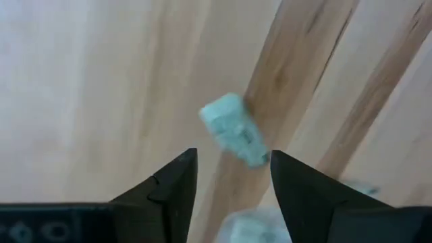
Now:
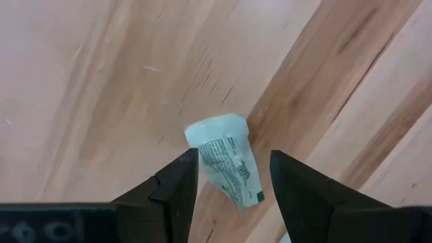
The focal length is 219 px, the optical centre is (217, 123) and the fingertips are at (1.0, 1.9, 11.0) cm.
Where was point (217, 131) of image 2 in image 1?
[222, 109]
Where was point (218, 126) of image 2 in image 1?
[222, 106]
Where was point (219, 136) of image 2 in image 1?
[223, 112]
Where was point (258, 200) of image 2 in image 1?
[263, 161]
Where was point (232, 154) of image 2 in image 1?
[234, 123]
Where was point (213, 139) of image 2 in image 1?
[220, 114]
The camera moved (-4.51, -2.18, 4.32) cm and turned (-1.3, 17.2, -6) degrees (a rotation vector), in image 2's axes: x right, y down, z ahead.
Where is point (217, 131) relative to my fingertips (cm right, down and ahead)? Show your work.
In image 1: (222, 109)
Lens distortion: small
Without the rotation = (222, 109) rotated by (1.3, -17.2, 6) degrees = (157, 100)
Shift in x = 157 - 217 = -60 px
Pixels from centre = 157 - 217 = -60 px
Depth = (focal length * move right - pixels from centre * move ahead) / shift = (219 * (-4.51) - (-60) * 4.32) / (-60) = (-987.69 - (-259.2)) / (-60) = -728.49 / (-60) = 12.1 cm
Right of the camera = (x - centre x) * depth / focal length = (217 - 217) * 12.1 / 219 = 0.0 cm
Down from the camera = (y - centre y) * depth / focal length = (131 - 123) * 12.1 / 219 = 0.4 cm
From the fingertips = (right, down, depth) - fingertips = (0.0, 0.4, 12.1) - (1.0, 1.9, 11.0) = (-1.0, -1.5, 1.1) cm
Between the fingers? no
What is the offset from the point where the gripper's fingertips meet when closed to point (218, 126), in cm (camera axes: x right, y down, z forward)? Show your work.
In image 1: (222, 106)
Lens distortion: small
Without the rotation = (222, 106) rotated by (1.3, -17.2, 6) degrees = (157, 97)
Shift in x = 157 - 218 = -61 px
Pixels from centre = 157 - 217 = -60 px
Depth = (focal length * move right - pixels from centre * move ahead) / shift = (219 * (-4.51) - (-60) * 4.32) / (-61) = (-987.69 - (-259.2)) / (-61) = -728.49 / (-61) = 11.9 cm
Right of the camera = (x - centre x) * depth / focal length = (218 - 217) * 11.9 / 219 = 0.1 cm
Down from the camera = (y - centre y) * depth / focal length = (126 - 123) * 11.9 / 219 = 0.2 cm
From the fingertips = (right, down, depth) - fingertips = (0.1, 0.2, 11.9) - (1.0, 1.9, 11.0) = (-0.9, -1.7, 0.9) cm
Between the fingers? no
